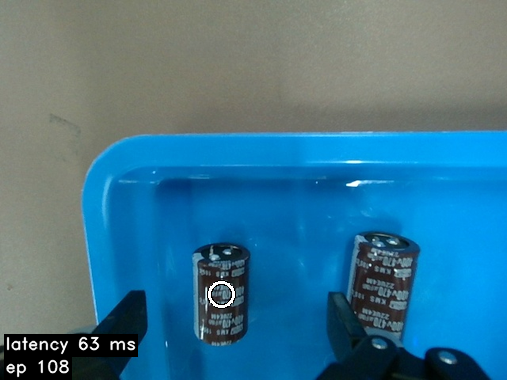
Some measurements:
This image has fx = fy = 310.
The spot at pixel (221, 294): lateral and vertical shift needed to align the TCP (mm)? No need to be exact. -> Left 7 millimeters and up 14 millimeters
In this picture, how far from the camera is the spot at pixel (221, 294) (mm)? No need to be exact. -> 150 millimeters
